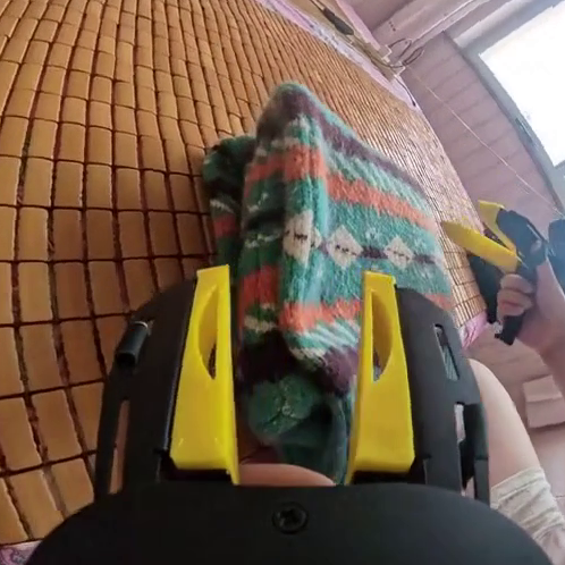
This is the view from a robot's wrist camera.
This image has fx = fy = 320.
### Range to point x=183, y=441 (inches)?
Approximately 2.6 inches.

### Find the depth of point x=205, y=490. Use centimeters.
The camera is 5.2 centimeters from point x=205, y=490.

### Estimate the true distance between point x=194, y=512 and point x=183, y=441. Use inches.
About 0.8 inches, straight-line.

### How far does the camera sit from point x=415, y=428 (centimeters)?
It's 6.7 centimeters away.

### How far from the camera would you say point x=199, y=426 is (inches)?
It's 2.7 inches away.

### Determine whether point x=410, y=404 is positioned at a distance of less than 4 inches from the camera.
yes

